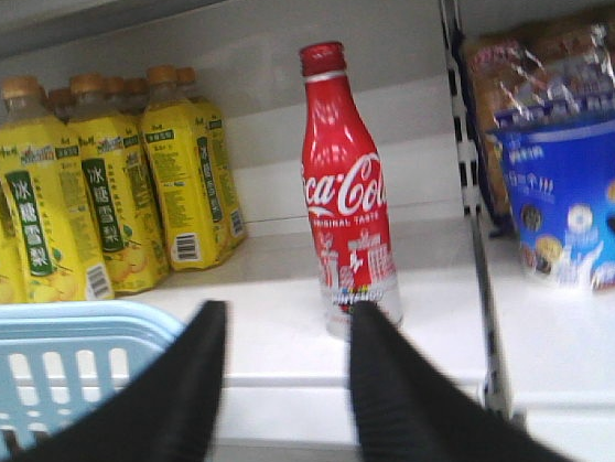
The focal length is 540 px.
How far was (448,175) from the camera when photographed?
59.3 centimetres

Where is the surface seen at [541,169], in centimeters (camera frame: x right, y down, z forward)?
(14.6, -3.9, 34.6)

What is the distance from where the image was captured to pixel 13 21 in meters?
0.50

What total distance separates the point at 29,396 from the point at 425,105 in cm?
45.2

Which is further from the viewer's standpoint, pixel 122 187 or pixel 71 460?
pixel 122 187

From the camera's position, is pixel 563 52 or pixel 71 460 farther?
pixel 563 52

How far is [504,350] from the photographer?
1.024ft

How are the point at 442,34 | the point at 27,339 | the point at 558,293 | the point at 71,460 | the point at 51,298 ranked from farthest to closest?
the point at 442,34
the point at 51,298
the point at 558,293
the point at 27,339
the point at 71,460

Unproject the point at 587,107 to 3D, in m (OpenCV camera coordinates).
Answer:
(0.233, -0.103, 0.462)

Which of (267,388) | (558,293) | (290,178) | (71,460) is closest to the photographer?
(71,460)

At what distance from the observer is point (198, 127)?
1.824ft

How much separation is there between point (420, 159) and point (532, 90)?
14.7 cm

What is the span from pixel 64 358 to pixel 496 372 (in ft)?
0.76

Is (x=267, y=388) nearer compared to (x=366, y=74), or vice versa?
(x=267, y=388)

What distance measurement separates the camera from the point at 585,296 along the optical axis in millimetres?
358

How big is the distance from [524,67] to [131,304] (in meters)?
0.39

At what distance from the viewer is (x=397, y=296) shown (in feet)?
1.18

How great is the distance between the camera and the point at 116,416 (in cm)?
7.4

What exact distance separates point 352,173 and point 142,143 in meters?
0.29

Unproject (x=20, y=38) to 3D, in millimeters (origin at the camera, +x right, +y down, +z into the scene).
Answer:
(-319, -215, 593)

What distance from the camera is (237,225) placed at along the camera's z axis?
2.098 ft

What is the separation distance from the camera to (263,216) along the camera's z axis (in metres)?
0.66

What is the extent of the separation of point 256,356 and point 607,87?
14.23 inches
